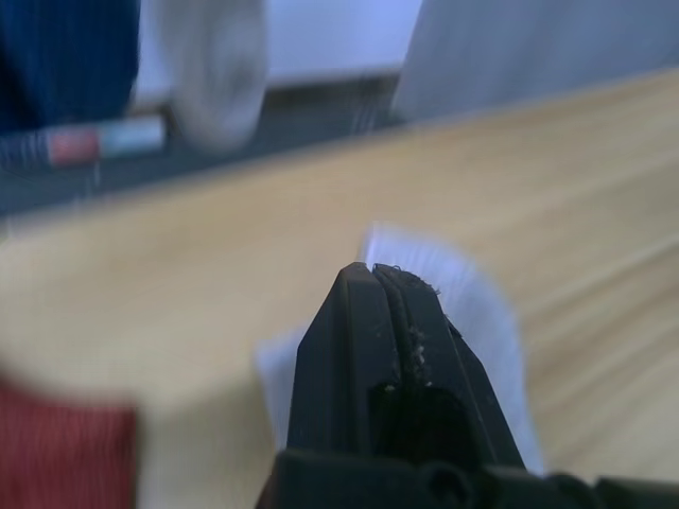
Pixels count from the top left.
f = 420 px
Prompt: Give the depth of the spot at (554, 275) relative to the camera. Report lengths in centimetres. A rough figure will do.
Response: 16 centimetres.

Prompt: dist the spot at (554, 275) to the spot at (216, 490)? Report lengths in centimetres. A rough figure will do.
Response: 14 centimetres.

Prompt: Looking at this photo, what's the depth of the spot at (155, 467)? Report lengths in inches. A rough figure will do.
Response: 5 inches.

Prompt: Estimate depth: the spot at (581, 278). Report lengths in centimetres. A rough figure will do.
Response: 16 centimetres.

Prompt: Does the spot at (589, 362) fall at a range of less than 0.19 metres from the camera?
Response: Yes.

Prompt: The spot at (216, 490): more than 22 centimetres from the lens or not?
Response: No.

